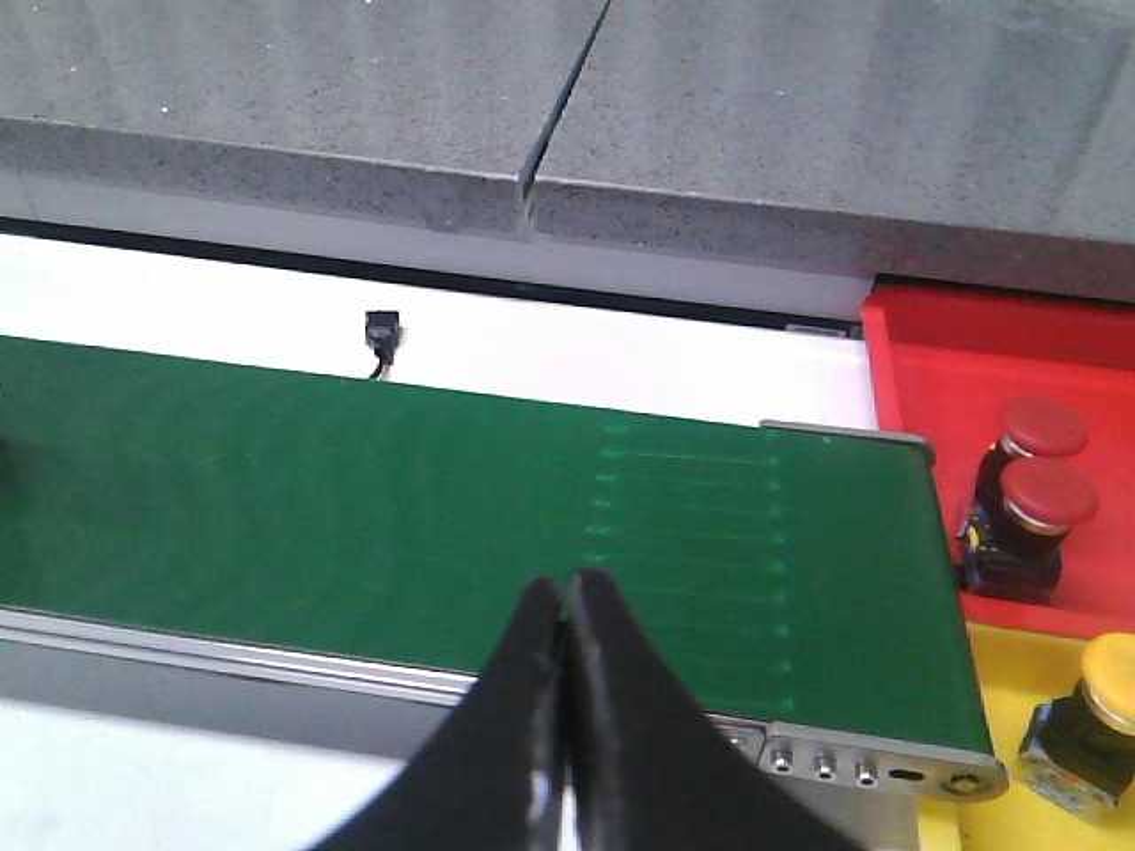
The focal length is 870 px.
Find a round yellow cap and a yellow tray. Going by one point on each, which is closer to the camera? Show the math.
Round yellow cap: pixel (1109, 656), depth ≈ 31.2 cm
Yellow tray: pixel (1025, 669), depth ≈ 38.0 cm
Depths: 31.2 < 38.0
Closer to the camera: round yellow cap
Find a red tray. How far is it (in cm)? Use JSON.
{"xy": [954, 353], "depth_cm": 55.6}
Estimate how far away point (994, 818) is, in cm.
34.5
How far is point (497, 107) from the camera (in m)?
0.594
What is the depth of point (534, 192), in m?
0.531
